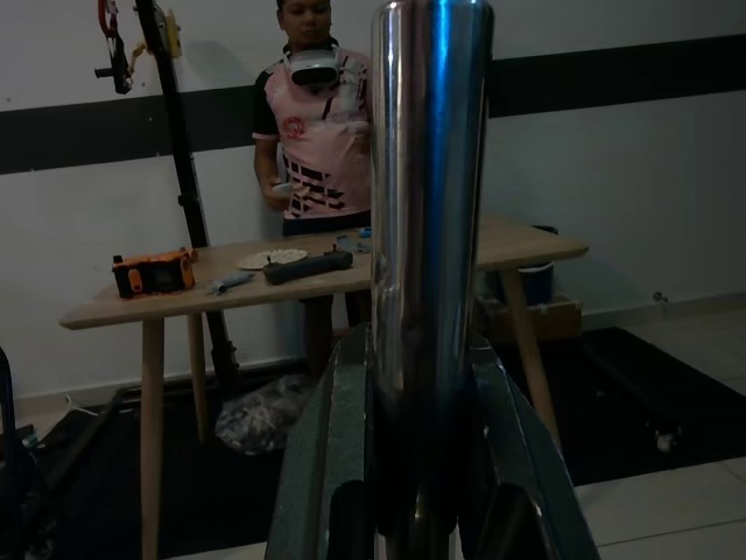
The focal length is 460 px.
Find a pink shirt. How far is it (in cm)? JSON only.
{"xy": [328, 166], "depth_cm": 139.2}
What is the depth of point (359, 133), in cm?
137.2
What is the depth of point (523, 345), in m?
1.054
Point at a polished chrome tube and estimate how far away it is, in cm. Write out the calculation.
Pixel: (441, 162)
Edges: (374, 278), (473, 280)
Apparent span = √((473 − 374)² + (280 − 278)²) = 99 px
Physical span ≈ 1.5 cm
Distance from the camera = focal length × physical span ÷ apparent span = 460 × 1.5 ÷ 99 = 7.0 cm
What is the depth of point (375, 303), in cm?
7.5
